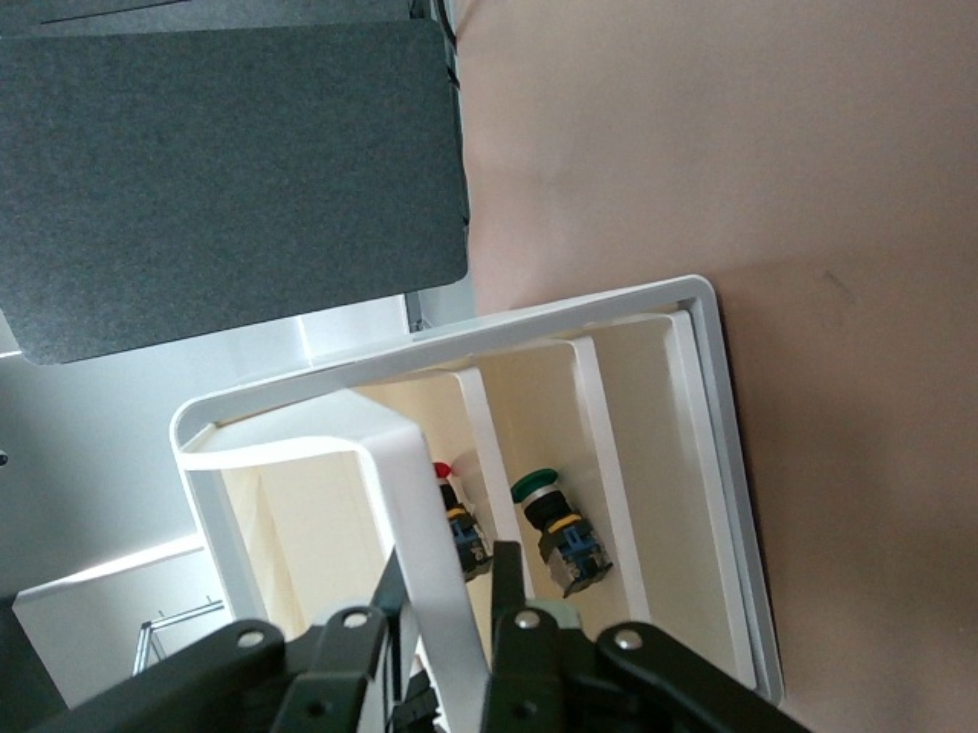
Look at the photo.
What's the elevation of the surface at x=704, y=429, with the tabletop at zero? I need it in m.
Approx. 0.021 metres.
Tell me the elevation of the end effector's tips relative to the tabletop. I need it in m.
Approx. 0.213 metres.
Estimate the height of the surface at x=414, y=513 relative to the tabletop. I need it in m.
Approx. 0.223 metres.
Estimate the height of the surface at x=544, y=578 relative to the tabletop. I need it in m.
Approx. 0.116 metres.
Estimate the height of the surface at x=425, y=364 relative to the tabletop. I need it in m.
Approx. 0.181 metres.
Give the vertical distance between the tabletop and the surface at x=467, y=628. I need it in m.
Approx. 0.217 metres.
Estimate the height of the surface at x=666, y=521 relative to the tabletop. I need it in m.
Approx. 0.038 metres.
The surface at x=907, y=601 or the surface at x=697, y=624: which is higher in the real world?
The surface at x=697, y=624.
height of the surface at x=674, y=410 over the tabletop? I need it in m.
Approx. 0.026 metres.
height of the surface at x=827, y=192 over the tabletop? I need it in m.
Approx. 0.000 metres.
